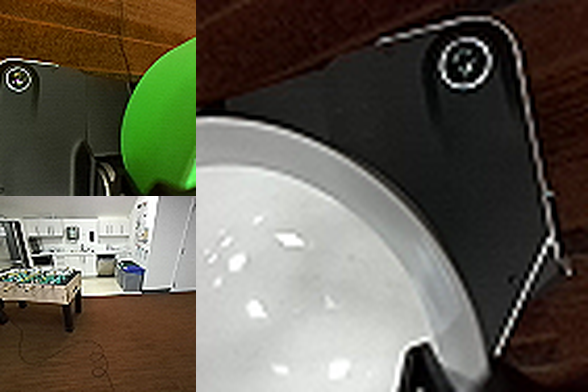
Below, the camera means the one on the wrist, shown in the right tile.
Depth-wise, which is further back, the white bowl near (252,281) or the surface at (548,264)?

The surface at (548,264)

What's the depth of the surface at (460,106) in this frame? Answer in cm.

About 40.2 cm

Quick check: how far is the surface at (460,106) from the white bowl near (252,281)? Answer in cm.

About 30.6 cm

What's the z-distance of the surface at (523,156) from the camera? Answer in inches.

About 15.3 in

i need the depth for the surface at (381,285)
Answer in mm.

About 145 mm

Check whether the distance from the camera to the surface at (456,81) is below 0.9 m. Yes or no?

Yes

